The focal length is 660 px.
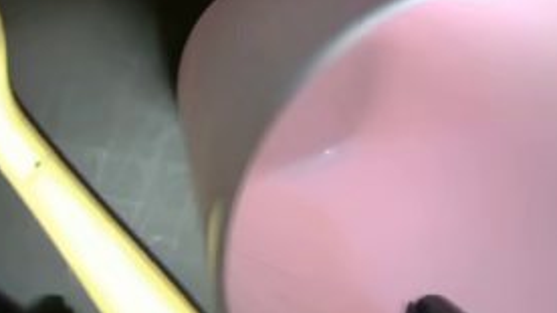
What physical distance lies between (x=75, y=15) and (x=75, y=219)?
0.05m

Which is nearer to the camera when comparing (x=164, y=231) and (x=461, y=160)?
(x=461, y=160)

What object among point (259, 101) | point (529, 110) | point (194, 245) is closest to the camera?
point (259, 101)

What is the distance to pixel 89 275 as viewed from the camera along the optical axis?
17.1 centimetres

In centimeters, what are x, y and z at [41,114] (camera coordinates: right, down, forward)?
(-5.7, -1.0, 15.3)

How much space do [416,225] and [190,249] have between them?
63 mm

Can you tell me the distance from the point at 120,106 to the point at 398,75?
7.0 centimetres

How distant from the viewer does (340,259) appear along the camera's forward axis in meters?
0.15

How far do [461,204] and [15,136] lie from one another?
102 mm

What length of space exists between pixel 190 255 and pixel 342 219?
1.77 inches

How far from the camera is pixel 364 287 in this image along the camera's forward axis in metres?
0.14

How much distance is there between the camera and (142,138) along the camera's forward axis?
163mm

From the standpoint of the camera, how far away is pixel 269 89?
0.293 feet

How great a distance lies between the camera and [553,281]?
125mm

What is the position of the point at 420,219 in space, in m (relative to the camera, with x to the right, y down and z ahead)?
(0.032, 0.014, 0.151)

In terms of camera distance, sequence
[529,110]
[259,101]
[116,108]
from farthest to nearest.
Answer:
1. [116,108]
2. [529,110]
3. [259,101]

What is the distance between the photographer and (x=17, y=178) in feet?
0.51

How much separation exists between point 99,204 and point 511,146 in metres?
0.10

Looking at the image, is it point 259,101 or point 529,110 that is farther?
point 529,110

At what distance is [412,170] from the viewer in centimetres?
15.9

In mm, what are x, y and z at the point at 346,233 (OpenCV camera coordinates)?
(16, 18, 158)

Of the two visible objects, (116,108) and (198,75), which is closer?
(198,75)

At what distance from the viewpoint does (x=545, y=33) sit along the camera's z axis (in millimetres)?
111
